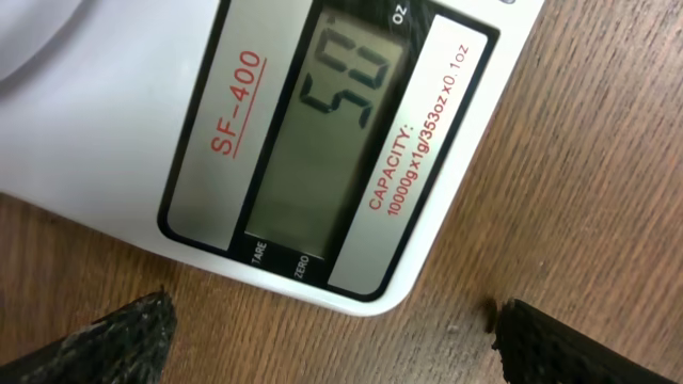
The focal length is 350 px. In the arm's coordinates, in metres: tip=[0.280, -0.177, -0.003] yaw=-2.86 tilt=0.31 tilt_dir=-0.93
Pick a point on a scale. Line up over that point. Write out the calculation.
Scale: pixel (245, 131)
Where the gripper would land: (341, 303)
Error right in the image ≈ -0.018 m
Error up in the image ≈ 0.050 m
Image right, in the arm's axes = (cos(yaw), sin(yaw)) = (cos(-2.86), sin(-2.86)) = (-0.961, -0.278)
Image up, in the arm's axes = (-sin(yaw), cos(yaw)) = (0.278, -0.961)
Move = error right · image right + error up · image up = -0.018 · (-0.961, -0.278) + 0.050 · (0.278, -0.961) = (0.031, -0.043) m
New position = tip + move = (0.280, -0.177) + (0.031, -0.043) = (0.311, -0.220) m
Length of the move = √(0.031² + (-0.043)²) = 0.053 m
Lined up before the move (within 0.02 m)? 0.053 ≥ 0.02, so no
